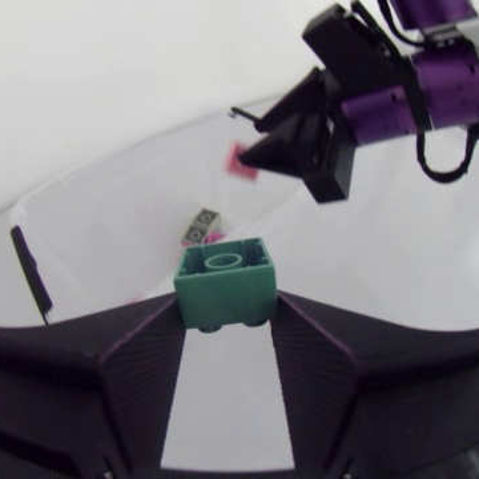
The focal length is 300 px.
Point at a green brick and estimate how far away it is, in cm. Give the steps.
Pixel: (225, 282)
Edges: (175, 291), (276, 279)
Apparent size = sqrt((276 - 175)**2 + (291 - 279)**2) = 102 px
Real size ~ 3.2 cm
Distance from the camera = focal length * real size / apparent size = 300 * 3.2 / 102 = 9.4 cm
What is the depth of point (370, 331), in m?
0.056
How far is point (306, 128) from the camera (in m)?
0.184
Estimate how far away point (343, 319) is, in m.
0.065
